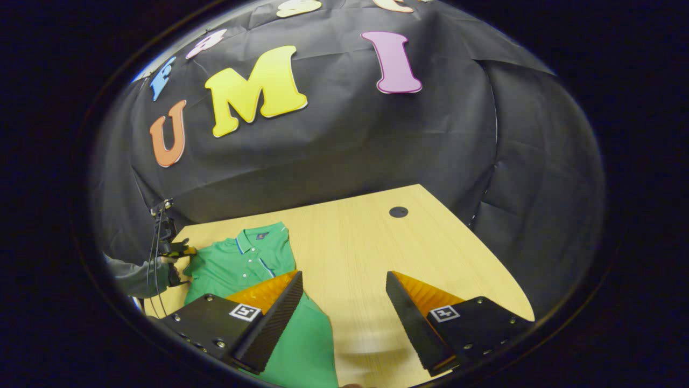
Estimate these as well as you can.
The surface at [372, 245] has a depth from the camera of 38 cm.
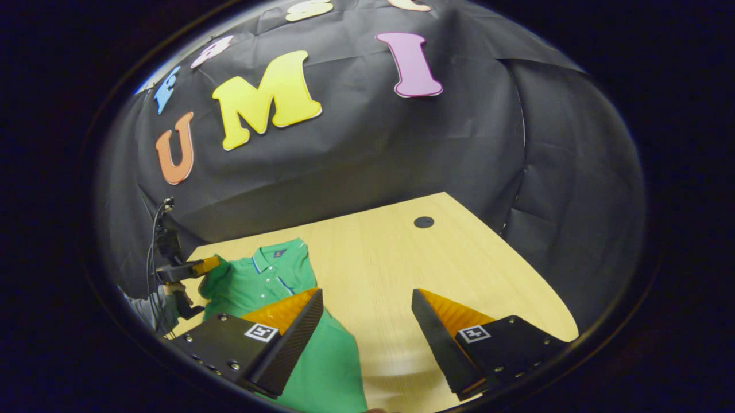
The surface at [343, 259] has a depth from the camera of 41 cm.
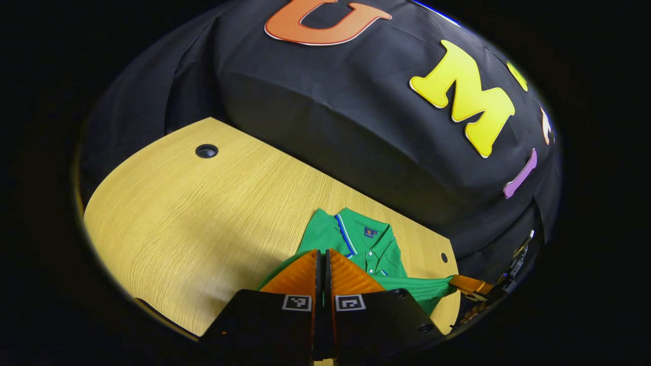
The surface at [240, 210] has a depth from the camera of 24 cm.
